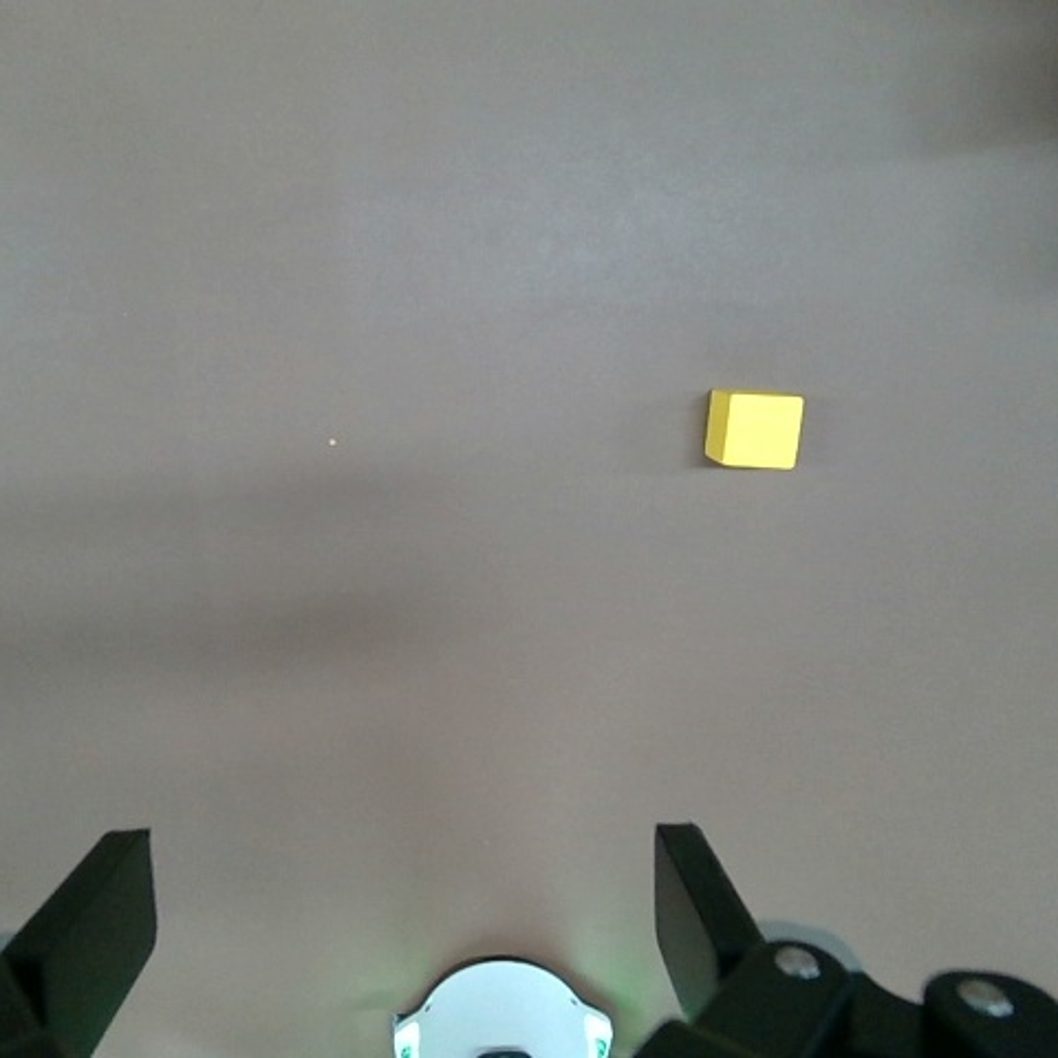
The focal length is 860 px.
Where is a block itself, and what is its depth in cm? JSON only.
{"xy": [752, 428], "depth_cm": 57.4}
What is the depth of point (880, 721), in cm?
67.1
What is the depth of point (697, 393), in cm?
61.4
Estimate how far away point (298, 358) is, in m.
0.61
